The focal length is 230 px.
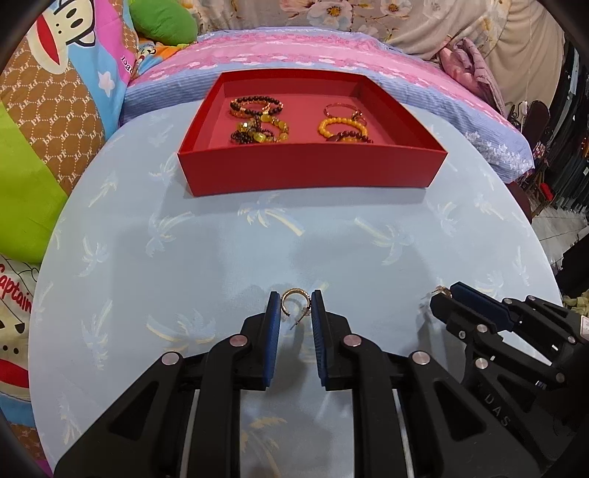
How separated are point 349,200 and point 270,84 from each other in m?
0.260

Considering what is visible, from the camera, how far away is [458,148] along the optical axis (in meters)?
0.281

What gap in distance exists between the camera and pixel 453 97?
411 millimetres

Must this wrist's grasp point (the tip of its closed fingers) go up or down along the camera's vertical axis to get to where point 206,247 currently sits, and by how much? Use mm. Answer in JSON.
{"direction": "up", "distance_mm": 28}

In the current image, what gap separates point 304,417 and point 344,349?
0.075 meters

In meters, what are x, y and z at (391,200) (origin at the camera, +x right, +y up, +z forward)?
(0.091, 0.036, 0.198)

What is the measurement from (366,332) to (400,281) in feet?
0.159

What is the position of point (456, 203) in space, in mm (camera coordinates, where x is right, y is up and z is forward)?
(183, 40, 206)

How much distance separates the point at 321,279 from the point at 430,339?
0.310 ft

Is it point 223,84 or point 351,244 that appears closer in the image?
point 351,244

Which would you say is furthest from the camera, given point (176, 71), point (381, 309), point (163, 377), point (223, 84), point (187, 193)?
point (176, 71)

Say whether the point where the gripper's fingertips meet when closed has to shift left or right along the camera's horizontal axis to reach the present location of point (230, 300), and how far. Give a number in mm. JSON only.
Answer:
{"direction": "left", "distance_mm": 42}

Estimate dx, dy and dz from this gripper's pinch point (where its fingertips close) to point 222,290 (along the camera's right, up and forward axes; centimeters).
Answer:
(-4.8, 0.0, 1.4)

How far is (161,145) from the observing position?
0.236 metres

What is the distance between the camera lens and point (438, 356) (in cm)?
12.3

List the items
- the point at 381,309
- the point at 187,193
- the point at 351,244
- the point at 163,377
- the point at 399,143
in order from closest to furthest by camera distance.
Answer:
the point at 163,377 → the point at 381,309 → the point at 351,244 → the point at 187,193 → the point at 399,143

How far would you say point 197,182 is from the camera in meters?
0.174

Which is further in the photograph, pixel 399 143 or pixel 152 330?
pixel 399 143

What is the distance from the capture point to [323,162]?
17.4 cm

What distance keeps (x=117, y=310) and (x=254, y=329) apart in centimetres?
12.6

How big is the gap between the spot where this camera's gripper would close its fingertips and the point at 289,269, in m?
0.029

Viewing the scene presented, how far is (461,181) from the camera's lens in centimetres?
23.0

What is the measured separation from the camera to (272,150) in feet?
0.522

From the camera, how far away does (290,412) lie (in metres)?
0.105

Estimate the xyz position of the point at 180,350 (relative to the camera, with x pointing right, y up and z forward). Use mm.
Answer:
(-74, -72, 120)

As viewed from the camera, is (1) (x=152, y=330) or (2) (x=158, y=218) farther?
(2) (x=158, y=218)

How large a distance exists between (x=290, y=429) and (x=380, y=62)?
2.565 feet
